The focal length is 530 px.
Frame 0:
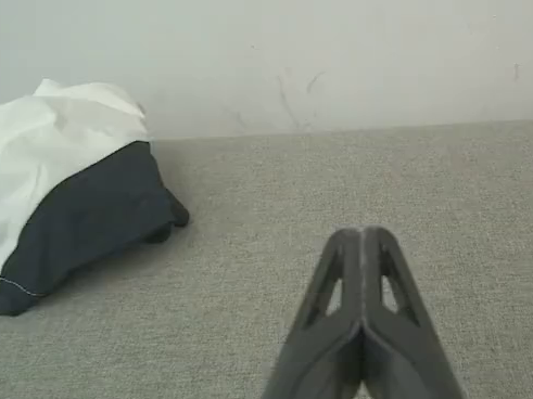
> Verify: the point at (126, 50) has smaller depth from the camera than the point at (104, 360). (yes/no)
No
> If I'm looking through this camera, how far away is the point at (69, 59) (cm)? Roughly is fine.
Approximately 63 cm.
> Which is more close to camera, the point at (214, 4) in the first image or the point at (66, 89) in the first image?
It's the point at (66, 89) in the first image.
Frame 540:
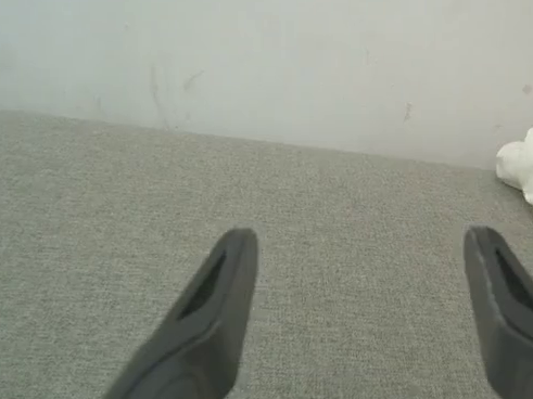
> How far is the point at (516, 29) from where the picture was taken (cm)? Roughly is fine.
Close to 49 cm.
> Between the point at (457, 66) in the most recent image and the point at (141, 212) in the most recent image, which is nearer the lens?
I'd say the point at (141, 212) in the most recent image.
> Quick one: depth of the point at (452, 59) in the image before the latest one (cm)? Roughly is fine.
55 cm or so.
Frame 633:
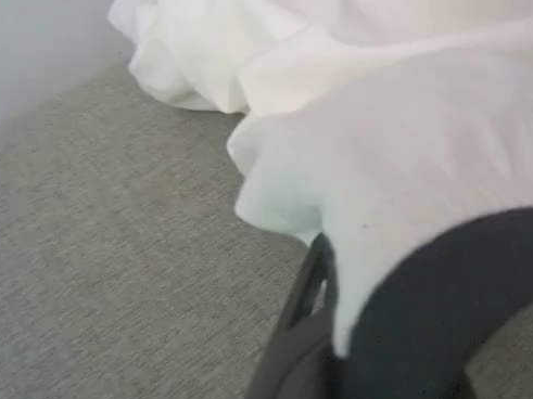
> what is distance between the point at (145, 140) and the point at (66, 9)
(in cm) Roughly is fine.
My estimate is 20 cm.
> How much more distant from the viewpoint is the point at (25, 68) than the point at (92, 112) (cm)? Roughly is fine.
Roughly 14 cm.
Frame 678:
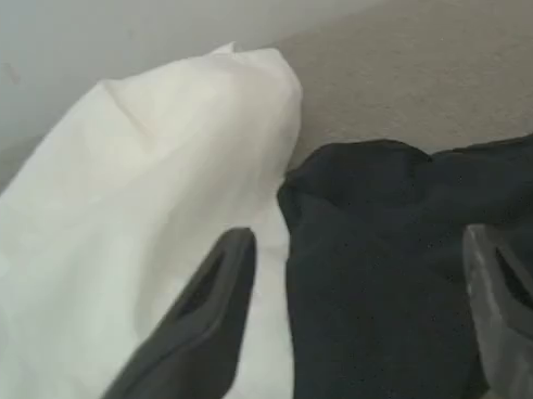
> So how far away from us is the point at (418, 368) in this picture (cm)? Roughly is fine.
The point at (418, 368) sits about 20 cm away.
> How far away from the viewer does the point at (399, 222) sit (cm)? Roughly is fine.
Around 25 cm.
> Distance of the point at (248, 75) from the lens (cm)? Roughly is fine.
Approximately 28 cm.
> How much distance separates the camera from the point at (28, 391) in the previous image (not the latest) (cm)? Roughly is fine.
I'd estimate 18 cm.
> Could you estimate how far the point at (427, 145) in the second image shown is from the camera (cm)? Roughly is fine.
Around 57 cm.
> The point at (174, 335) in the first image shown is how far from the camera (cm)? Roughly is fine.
Approximately 30 cm.
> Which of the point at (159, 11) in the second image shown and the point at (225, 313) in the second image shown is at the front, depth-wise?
Pretty sure it's the point at (225, 313) in the second image shown.
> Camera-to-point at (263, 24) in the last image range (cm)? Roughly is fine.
It's roughly 57 cm from the lens.
